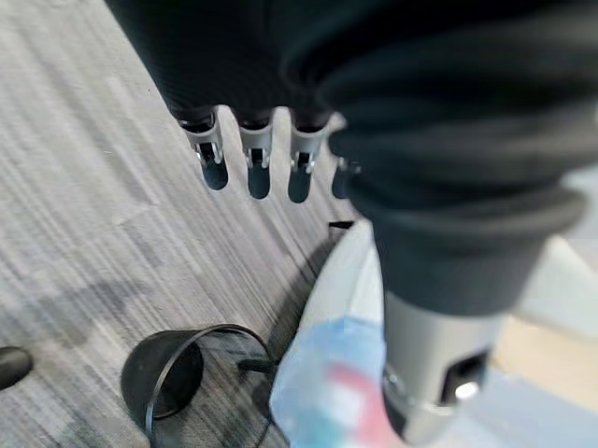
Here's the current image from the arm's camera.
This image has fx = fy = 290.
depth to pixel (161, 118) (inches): 25.4
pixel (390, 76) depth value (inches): 1.9
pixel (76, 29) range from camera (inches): 22.1
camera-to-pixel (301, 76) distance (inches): 2.5
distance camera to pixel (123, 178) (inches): 22.9
